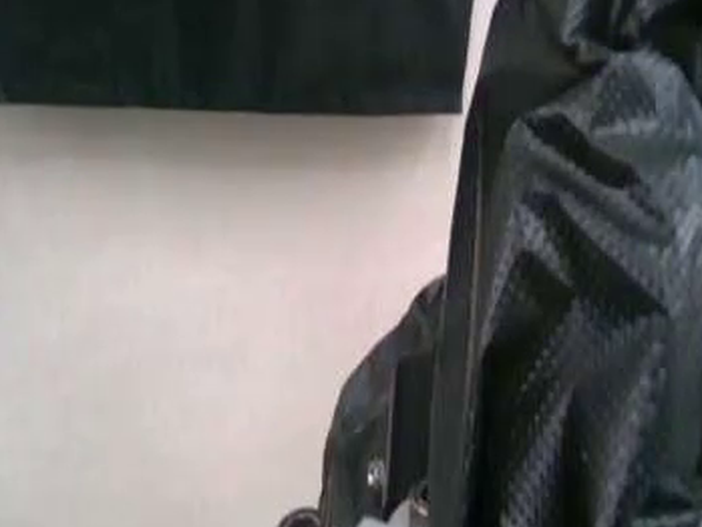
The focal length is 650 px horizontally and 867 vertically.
Q1. Quick one: depth of the garbage bag near x=592, y=357?
A: 35 mm
B: 8 mm
C: 75 mm
D: 17 mm
A1. C

Q2. The spot at pixel x=582, y=507 vs the spot at pixel x=99, y=182: is the first one nearer the camera?
A: No
B: Yes
A2. B

Q3. Check: the spot at pixel x=131, y=194 nearer than 300 mm to camera?
A: Yes
B: No
A3. B

Q4. What is the depth value of the spot at pixel x=184, y=511?
A: 241 mm
B: 497 mm
A4. B

Q5. Is the spot at pixel x=109, y=507 more distant from the camera than 1000 mm?
A: No
B: Yes
A5. A

